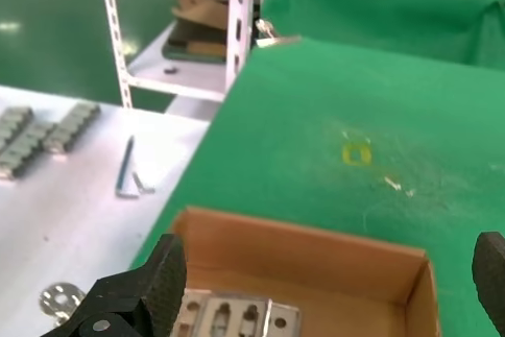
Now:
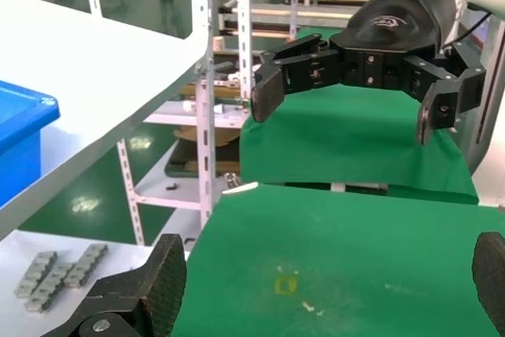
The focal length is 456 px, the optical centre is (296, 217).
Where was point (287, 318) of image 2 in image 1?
[367, 196]
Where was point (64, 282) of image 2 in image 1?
[42, 144]
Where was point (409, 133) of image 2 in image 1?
[469, 11]
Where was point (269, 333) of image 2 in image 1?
[345, 213]
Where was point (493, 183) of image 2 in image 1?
out of view
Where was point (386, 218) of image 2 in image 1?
[473, 89]
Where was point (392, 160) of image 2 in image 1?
[443, 45]
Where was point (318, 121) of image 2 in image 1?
out of view
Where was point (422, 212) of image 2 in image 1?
out of view
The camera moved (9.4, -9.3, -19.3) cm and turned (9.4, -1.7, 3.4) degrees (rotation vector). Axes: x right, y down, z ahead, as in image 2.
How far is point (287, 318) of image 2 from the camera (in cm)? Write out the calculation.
In image 1: (367, 196)
Lens distortion: small
Without the rotation = (367, 196) rotated by (-9.4, 1.7, -3.4) degrees = (382, 266)
Parallax in x = 382 - 287 = 95 px
Pixels from centre = 382 - 296 = 86 px
Depth = (focal length × move right - pixels from centre × move ahead) / parallax = (456 × 9.4 - 86 × (-19.3)) / 95 = (4286.4 - (-1659.8)) / 95 = 5946.2 / 95 = 62.6 cm
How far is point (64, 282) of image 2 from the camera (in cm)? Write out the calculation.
In image 1: (42, 144)
Lens distortion: small
Without the rotation = (42, 144) rotated by (-9.4, 1.7, -3.4) degrees = (60, 234)
Parallax in y = 234 - 282 = -48 px
Pixels from centre = 234 - 217 = 17 px
Depth = (focal length × move down - pixels from centre × move ahead) / parallax = (456 × (-9.3) - 17 × (-19.3)) / (-48) = (-4240.8 - (-328.1)) / (-48) = -3912.7 / (-48) = 81.5 cm
